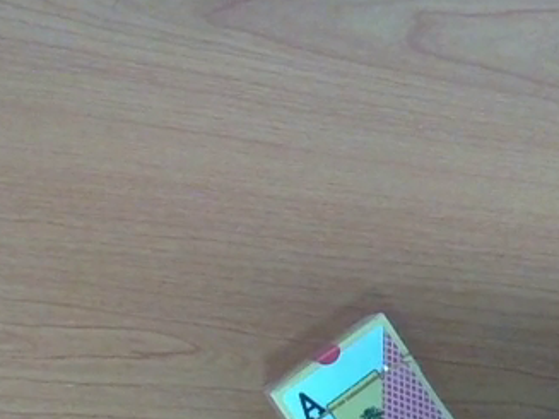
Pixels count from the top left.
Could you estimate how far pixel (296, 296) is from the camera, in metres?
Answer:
Looks like 0.325 m.
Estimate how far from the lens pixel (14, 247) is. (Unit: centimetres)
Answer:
The camera is 30.2 cm from pixel (14, 247).
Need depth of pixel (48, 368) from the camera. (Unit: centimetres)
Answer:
Maybe 29.6 cm.
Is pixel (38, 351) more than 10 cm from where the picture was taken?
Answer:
yes
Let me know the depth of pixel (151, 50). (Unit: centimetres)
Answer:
Approximately 33.2 cm.
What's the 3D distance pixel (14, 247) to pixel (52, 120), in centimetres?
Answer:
It comes to 6.3 cm.
